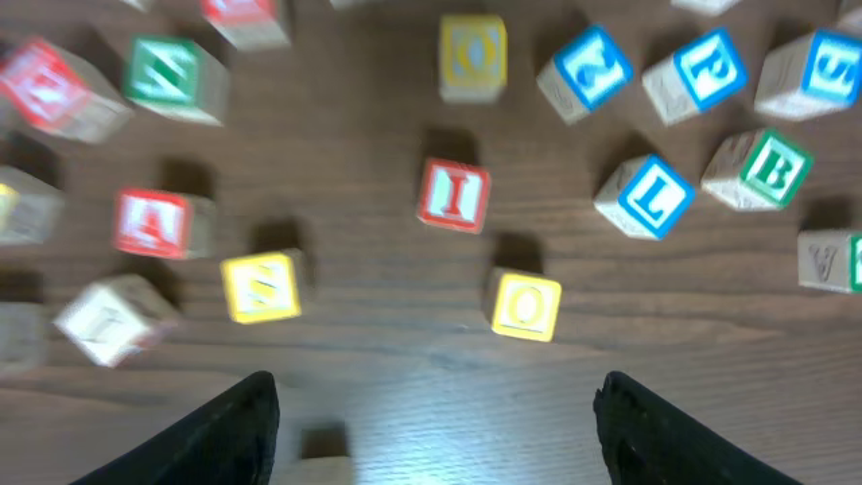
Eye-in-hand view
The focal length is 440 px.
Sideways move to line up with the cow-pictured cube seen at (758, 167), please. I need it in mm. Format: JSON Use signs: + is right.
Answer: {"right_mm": 162}
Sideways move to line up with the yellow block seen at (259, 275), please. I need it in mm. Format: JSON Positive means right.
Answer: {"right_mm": -82}
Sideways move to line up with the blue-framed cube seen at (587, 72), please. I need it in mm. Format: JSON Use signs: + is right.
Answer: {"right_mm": 74}
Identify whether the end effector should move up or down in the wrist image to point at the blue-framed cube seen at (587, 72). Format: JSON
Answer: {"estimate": "up"}
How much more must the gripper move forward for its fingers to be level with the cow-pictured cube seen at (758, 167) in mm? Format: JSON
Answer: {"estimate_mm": 140}
